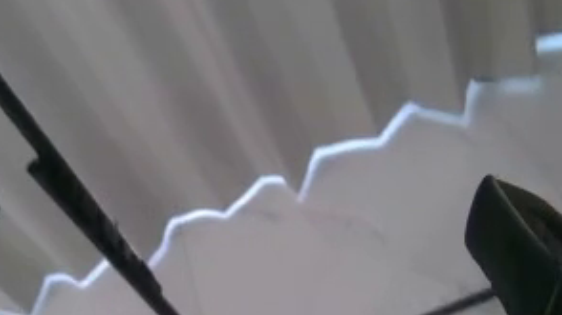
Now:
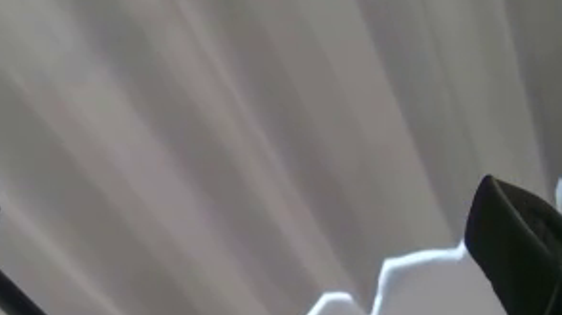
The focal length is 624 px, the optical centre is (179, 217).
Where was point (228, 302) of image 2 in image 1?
[177, 185]
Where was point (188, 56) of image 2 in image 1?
out of view
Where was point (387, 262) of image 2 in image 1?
[317, 151]
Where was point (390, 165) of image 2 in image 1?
[321, 55]
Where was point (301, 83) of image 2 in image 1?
out of view
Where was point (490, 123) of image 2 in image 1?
[408, 20]
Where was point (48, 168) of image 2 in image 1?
[14, 36]
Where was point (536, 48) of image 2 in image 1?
out of view
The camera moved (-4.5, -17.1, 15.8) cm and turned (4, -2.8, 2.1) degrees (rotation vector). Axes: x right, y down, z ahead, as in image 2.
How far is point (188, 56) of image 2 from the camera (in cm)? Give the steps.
Same point in image 1: out of view, so can't triangulate
Estimated depth ≈ 99.9 cm
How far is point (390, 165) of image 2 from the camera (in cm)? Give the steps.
Same point in image 1: (321, 55)
Lens distortion: small
With the camera's turn undone = (321, 55) rotated by (-4, 2.8, -2.1) degrees = (346, 93)
Parallax in y = 93 - 165 = -72 px
Pixels from centre = 93 - 217 = -124 px
Depth = (focal length × move down - pixels from centre × move ahead) / parallax = (624 × (-17.1) - (-124) × 15.8) / (-72) = (-10670.4 - (-1959.2)) / (-72) = -8711.2 / (-72) = 121.0 cm
